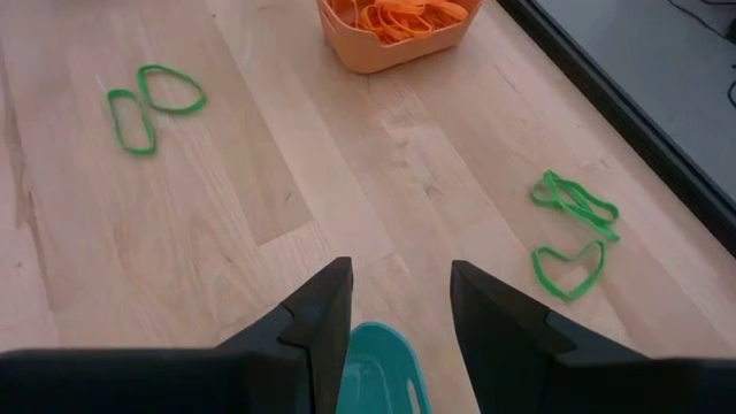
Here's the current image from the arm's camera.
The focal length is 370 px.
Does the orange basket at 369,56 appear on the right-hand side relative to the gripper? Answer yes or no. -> no
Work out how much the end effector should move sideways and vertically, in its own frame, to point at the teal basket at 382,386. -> left: 0.3 cm and down: 13.8 cm
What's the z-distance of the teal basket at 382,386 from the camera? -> 24.1 cm
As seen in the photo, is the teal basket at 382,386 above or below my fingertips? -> below
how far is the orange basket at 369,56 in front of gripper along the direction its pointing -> 26.2 cm
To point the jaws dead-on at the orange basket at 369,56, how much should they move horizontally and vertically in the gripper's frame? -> left: 1.1 cm and up: 6.5 cm
